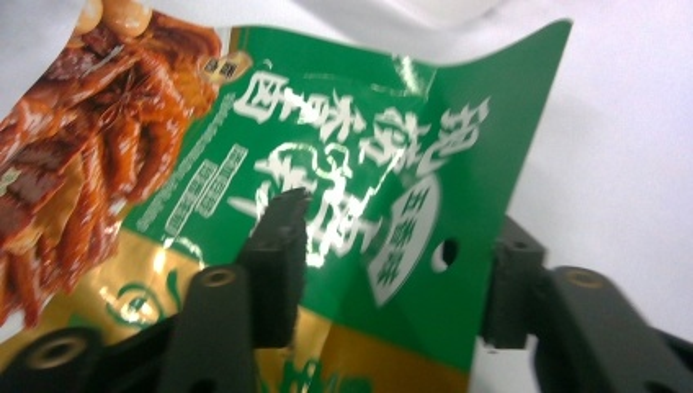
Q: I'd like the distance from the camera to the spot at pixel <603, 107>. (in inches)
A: 5.8 in, roughly.
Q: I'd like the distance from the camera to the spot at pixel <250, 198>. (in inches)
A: 4.8 in, roughly.
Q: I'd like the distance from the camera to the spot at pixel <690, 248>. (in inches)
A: 4.7 in, roughly.
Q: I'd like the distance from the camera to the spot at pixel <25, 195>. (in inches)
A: 5.2 in, roughly.
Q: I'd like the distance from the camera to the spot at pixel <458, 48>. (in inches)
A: 6.7 in, roughly.
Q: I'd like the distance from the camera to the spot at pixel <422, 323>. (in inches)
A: 3.9 in, roughly.
